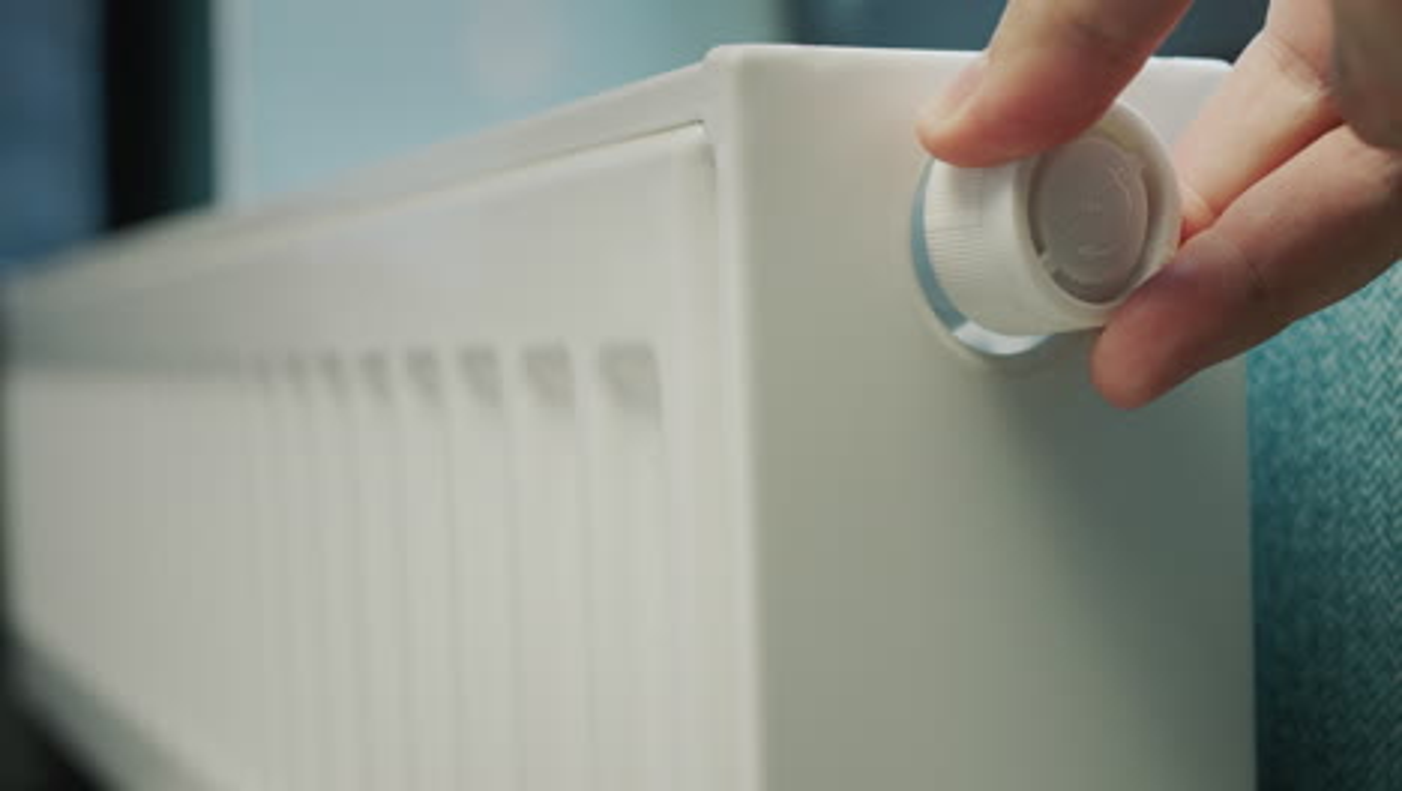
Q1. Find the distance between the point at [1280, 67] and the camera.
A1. The distance from the camera to the point at [1280, 67] is 363mm.

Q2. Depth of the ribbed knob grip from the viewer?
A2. The camera sees the ribbed knob grip at a depth of 337mm.

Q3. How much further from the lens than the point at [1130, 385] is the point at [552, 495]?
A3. The depth of the point at [552, 495] minus the depth of the point at [1130, 385] comes out to 60mm.

